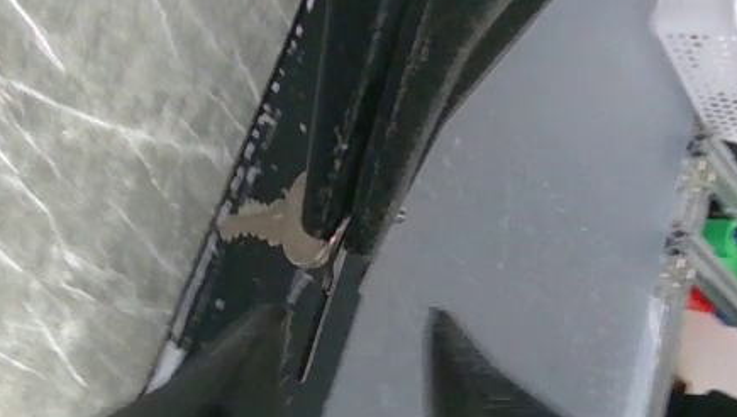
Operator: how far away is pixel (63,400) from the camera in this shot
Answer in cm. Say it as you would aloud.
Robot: Thirty-six centimetres.
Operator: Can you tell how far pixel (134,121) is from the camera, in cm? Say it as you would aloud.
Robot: Thirty-eight centimetres.
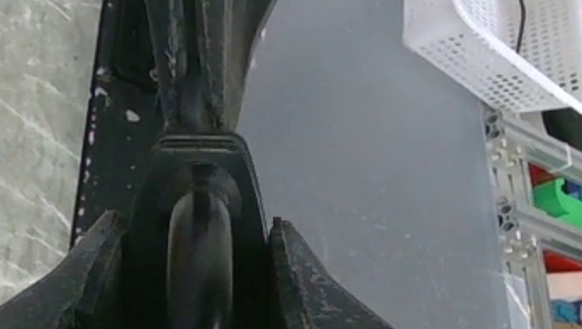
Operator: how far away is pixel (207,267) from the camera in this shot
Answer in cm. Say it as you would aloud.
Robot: Eleven centimetres.
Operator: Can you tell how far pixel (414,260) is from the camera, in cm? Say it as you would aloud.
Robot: Seventy-four centimetres.
